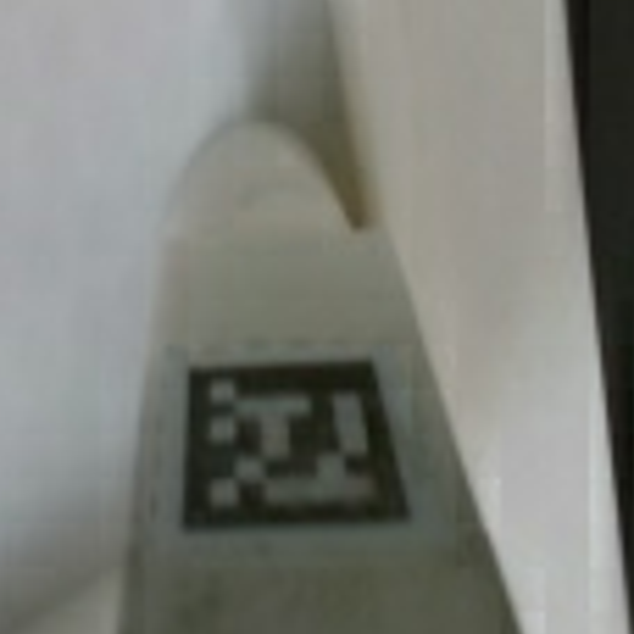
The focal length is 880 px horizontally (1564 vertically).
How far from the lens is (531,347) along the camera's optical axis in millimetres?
129

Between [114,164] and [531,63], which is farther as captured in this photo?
[114,164]

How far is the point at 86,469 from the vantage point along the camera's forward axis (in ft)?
0.498

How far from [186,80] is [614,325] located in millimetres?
80

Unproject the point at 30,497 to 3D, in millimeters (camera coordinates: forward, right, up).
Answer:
(151, -50, -18)

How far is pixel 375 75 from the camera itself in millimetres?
119

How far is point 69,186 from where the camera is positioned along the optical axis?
14.2cm

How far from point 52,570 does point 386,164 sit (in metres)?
0.075

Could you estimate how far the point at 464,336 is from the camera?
0.419ft

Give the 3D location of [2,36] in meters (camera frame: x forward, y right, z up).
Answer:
(0.136, -0.050, 0.025)

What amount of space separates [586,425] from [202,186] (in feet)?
0.202

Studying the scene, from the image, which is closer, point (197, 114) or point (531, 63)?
point (531, 63)

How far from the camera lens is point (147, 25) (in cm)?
14.0

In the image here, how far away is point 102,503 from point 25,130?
0.039 metres

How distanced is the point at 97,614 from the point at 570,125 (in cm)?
8.8

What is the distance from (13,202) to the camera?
14.1 centimetres

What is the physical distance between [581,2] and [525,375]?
0.042 meters

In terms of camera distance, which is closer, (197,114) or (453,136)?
(453,136)

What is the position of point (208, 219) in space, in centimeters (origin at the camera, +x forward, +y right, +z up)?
(13.5, -1.7, 0.9)

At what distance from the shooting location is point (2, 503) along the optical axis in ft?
0.494

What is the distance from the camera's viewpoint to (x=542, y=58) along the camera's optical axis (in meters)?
0.121
